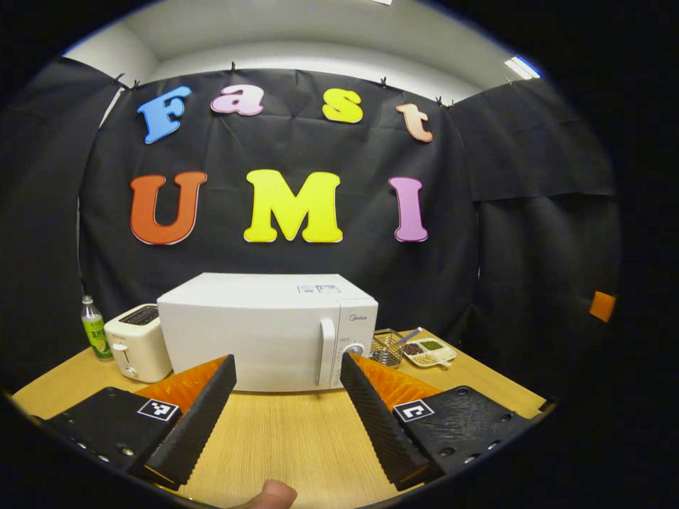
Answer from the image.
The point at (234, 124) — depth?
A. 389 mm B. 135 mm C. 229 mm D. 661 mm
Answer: D
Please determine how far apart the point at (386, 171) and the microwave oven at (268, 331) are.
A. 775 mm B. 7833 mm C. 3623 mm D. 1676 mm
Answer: A
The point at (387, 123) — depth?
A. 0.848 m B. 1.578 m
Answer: A
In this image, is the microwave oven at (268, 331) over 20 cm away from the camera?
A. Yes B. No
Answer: A
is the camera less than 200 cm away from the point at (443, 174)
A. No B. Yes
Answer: B
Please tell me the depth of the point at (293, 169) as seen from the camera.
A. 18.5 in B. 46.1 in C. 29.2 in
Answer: C
